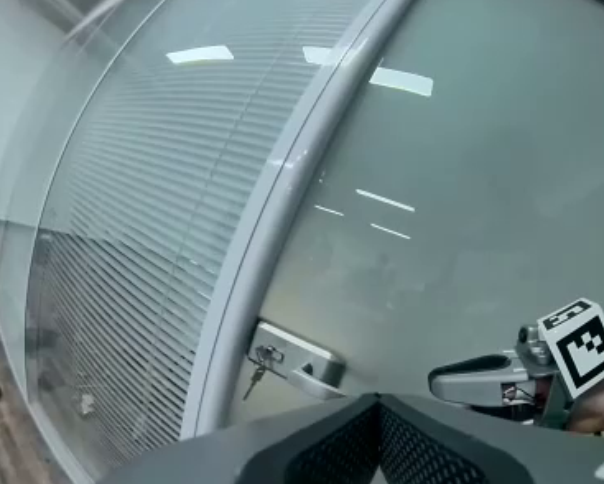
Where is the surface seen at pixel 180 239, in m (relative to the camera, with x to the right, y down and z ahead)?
(-0.234, -0.008, 0.487)

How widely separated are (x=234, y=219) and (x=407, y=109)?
0.354 metres

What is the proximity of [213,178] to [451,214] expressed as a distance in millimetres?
426

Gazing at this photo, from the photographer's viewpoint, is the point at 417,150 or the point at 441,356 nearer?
the point at 441,356

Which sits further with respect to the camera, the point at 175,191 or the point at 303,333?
the point at 175,191

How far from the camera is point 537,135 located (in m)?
0.290

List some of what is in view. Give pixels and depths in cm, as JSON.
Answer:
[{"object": "key", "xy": [252, 374], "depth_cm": 39.5}]

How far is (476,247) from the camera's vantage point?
30.4 cm

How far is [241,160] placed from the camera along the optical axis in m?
0.465

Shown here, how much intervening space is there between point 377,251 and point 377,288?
5.8cm

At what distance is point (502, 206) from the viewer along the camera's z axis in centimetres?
29.7

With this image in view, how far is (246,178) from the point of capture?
45.0cm

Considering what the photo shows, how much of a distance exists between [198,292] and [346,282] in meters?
0.264

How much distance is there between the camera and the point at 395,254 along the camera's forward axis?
0.352m

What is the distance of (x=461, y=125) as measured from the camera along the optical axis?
0.348 meters

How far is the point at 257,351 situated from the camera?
391mm

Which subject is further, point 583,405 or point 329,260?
point 329,260

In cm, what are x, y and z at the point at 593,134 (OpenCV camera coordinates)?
(50.2, -23.1, 24.1)
